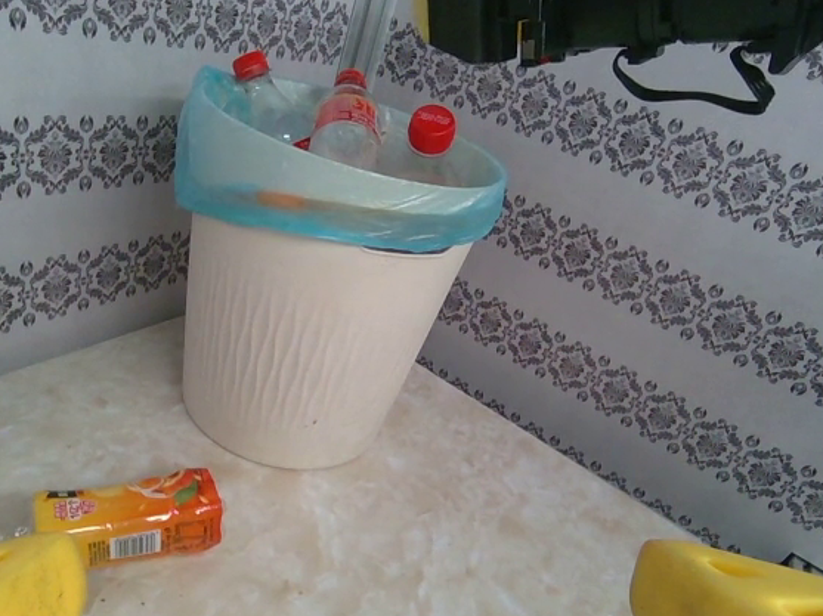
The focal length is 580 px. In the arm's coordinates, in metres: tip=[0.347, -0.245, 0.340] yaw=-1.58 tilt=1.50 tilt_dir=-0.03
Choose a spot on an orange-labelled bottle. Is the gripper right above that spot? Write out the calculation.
Orange-labelled bottle: pixel (133, 519)
Where the gripper would land: below the image
Error right in the image ≈ -0.087 m
Error up in the image ≈ 0.223 m
Image right, in the arm's axes = (cos(yaw), sin(yaw)) = (cos(-1.58), sin(-1.58)) = (-0.009, -1.000)
Image up, in the arm's axes = (-sin(yaw), cos(yaw)) = (1.000, -0.009)
Move = error right × image right + error up × image up = -0.087 × (-0.009, -1.000) + 0.223 × (1.000, -0.009) = (0.224, 0.085) m
New position = tip + move = (0.347, -0.245) + (0.224, 0.085) = (0.571, -0.160) m
Distance to move = √(0.224² + 0.085²) = 0.240 m
Lined up (within 0.02 m)? 0.240 ≥ 0.02, so no
